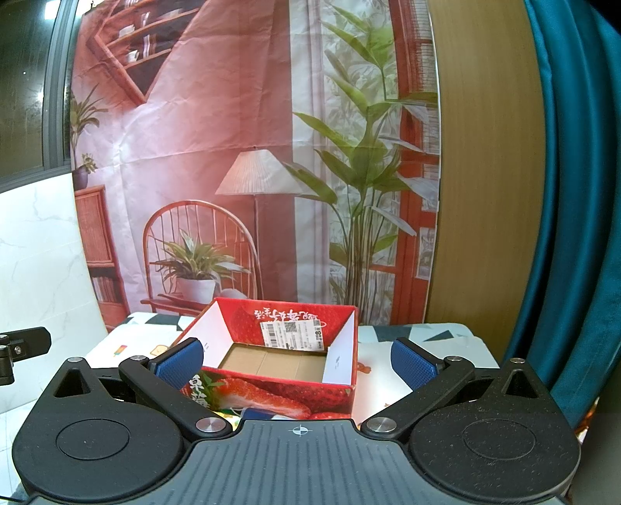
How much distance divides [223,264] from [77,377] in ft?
2.62

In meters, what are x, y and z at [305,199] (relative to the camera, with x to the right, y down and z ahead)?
(0.021, -0.189, 0.748)

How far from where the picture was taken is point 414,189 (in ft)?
2.27

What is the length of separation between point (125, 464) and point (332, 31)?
853 mm

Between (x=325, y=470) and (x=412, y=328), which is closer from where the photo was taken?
(x=325, y=470)

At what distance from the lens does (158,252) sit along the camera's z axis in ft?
2.85

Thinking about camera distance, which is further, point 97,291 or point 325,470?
point 97,291

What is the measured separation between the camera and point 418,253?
748 millimetres

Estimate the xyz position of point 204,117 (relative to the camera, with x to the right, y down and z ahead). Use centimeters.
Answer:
(-25.6, -42.3, 69.4)

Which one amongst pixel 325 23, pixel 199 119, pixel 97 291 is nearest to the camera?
pixel 325 23

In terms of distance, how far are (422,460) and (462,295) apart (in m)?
0.80

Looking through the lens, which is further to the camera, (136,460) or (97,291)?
(97,291)

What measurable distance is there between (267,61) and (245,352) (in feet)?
2.40

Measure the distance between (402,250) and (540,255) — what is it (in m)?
0.38

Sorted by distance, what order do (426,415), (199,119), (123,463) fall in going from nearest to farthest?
(123,463) < (426,415) < (199,119)

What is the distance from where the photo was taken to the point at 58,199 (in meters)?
0.90

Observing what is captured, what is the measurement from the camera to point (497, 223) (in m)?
0.59

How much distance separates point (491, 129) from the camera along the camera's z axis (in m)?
0.52

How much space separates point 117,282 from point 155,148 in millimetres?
512

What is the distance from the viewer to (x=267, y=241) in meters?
0.81

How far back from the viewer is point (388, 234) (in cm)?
74.6

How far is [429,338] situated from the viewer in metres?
0.65

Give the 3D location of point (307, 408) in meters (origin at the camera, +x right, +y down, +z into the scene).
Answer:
(0.015, 0.196, 0.383)
